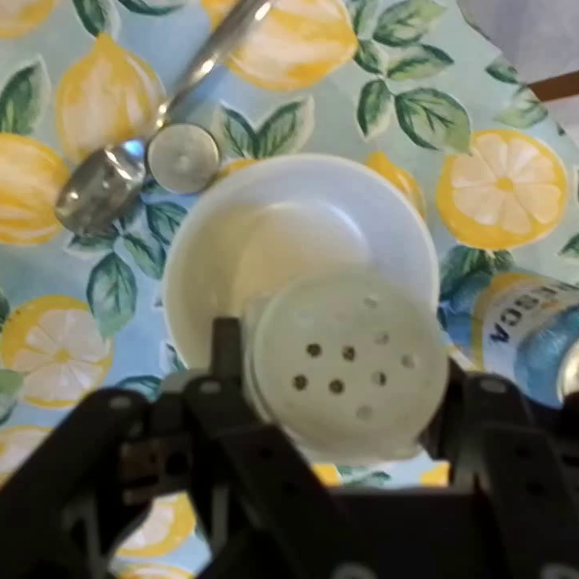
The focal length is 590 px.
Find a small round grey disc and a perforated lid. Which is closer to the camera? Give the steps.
Small round grey disc: at (183, 159), depth ~ 35.3 cm
Perforated lid: at (348, 352), depth ~ 11.7 cm
Depths: 11.7 < 35.3
Closer to the camera: perforated lid
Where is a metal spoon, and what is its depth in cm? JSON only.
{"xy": [98, 195], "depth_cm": 34.8}
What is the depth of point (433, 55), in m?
0.35
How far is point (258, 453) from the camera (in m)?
0.10
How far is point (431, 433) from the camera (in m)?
0.14
